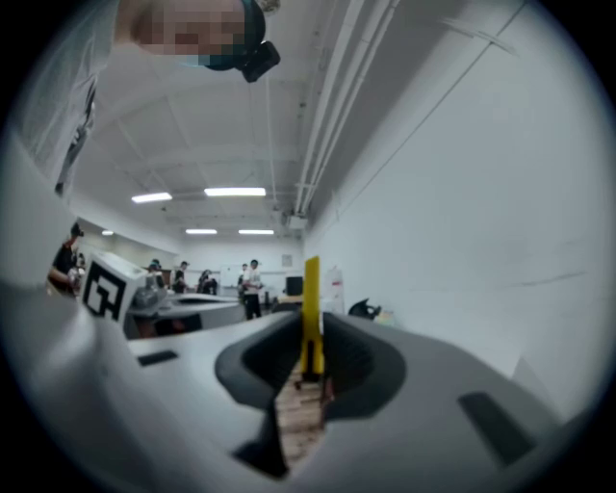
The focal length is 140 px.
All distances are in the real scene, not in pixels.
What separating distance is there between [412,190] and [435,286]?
0.69 metres

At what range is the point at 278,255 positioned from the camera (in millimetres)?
6637

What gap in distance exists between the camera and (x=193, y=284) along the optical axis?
5.53m

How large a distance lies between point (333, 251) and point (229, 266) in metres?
5.46

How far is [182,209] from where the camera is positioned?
435.4cm

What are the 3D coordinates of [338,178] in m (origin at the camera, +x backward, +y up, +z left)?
(-2.403, 1.110, -0.492)

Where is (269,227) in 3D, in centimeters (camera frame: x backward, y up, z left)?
(-613.2, 60.1, 180.5)

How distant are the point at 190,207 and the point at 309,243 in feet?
15.30

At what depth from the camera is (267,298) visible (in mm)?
5666

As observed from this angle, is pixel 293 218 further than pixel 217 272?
No

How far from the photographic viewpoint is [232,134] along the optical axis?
2211 mm

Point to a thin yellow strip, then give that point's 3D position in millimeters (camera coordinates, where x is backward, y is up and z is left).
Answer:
(312, 298), at (-111, -46, -2)

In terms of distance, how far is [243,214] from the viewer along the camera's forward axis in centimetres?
525.3

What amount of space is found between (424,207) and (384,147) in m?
0.76

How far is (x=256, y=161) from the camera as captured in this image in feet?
9.82

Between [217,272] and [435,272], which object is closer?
[435,272]

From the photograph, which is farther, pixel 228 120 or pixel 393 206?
pixel 228 120

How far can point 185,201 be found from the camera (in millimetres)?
3921
